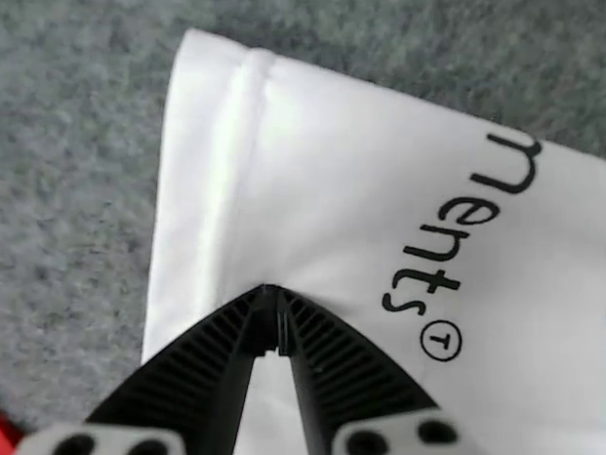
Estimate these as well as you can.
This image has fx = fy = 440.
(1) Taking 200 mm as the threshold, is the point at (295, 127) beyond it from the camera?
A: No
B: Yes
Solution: A
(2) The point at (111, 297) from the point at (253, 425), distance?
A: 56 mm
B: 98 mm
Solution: A
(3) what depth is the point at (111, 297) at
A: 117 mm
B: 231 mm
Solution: A
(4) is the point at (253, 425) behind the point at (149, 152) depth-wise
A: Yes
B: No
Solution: A
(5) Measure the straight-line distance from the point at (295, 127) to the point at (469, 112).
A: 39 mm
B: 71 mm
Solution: A
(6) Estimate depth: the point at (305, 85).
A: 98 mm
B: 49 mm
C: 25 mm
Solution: A
